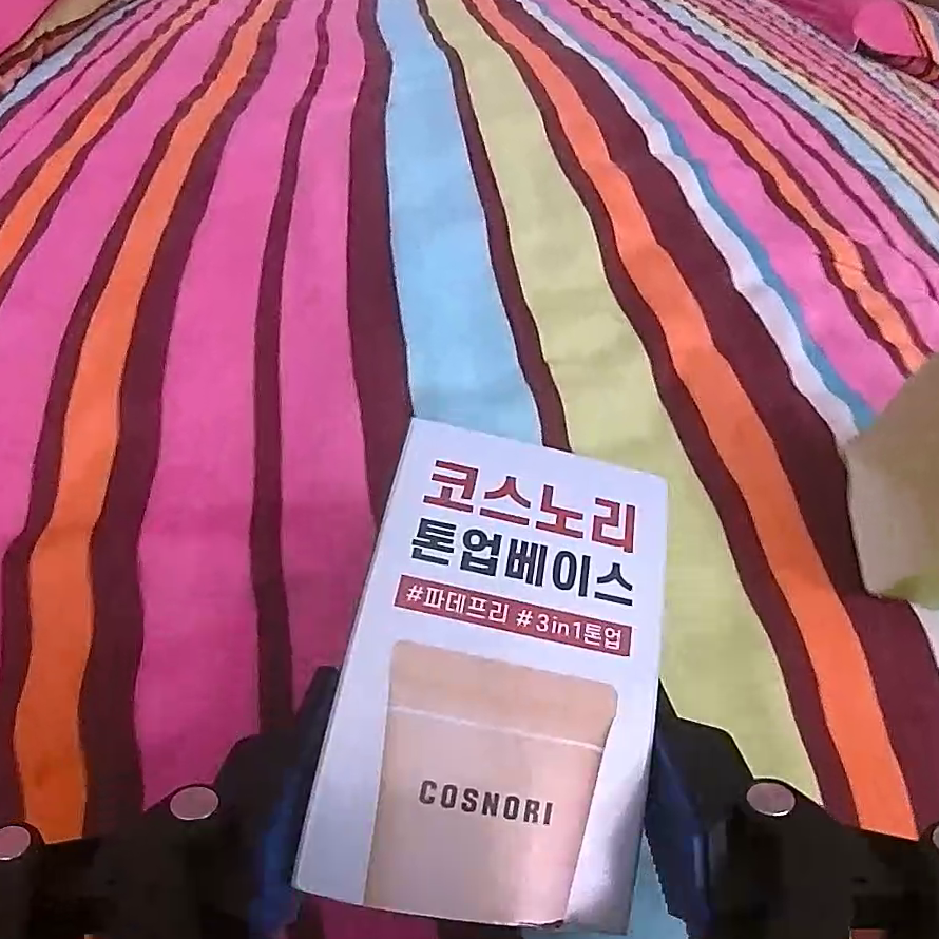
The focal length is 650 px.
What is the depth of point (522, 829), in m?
0.080
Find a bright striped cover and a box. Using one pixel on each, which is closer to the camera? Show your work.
Bright striped cover: pixel (15, 490), depth ≈ 13.4 cm
Box: pixel (483, 761), depth ≈ 8.3 cm
Compare the depths: 8.3 < 13.4
Answer: box
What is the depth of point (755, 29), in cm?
49.9
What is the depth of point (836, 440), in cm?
16.8
